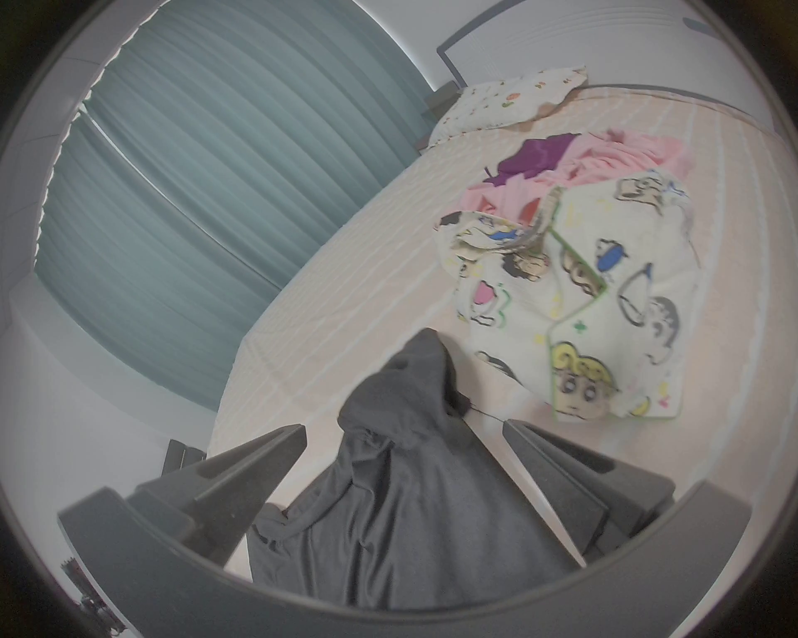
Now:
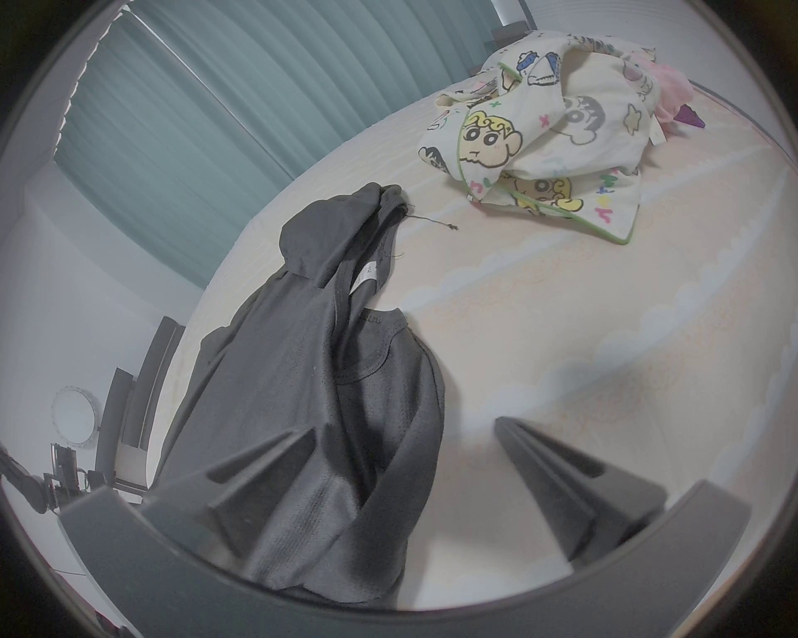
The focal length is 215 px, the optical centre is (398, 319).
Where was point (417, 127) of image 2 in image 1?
[405, 240]
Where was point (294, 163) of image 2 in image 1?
[275, 271]
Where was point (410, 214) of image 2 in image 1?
[472, 407]
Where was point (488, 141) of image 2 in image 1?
[587, 396]
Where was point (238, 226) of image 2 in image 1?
[230, 341]
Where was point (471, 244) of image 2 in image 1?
hidden
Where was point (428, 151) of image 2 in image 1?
[492, 360]
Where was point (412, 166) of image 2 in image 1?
[435, 317]
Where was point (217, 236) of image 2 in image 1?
[212, 353]
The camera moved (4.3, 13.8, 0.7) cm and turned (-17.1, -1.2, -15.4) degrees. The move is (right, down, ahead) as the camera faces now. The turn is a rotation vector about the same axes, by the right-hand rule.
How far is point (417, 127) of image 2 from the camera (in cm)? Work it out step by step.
Same point in image 1: (405, 240)
Lens distortion: too large to triangulate
Depth ≈ 37.6 cm
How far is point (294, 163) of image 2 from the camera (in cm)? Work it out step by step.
Same point in image 1: (275, 271)
Lens distortion: too large to triangulate
Depth ≈ 116.9 cm
